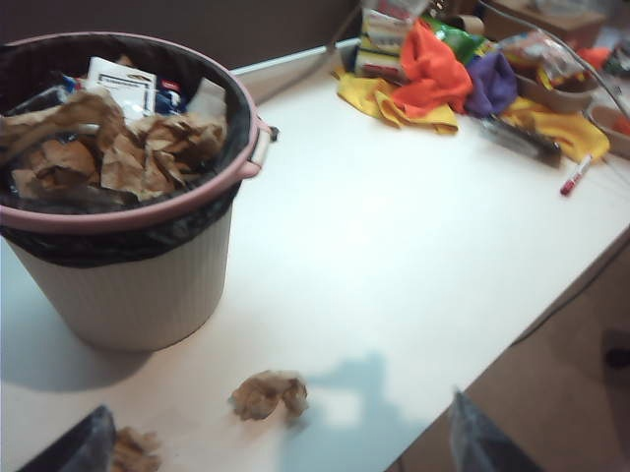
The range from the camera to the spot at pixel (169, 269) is 388 mm.
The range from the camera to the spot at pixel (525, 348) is 1474 mm.
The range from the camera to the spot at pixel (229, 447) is 458 mm.
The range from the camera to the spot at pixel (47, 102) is 387 mm.
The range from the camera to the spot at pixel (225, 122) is 407 mm.
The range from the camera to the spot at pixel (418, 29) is 864 mm.
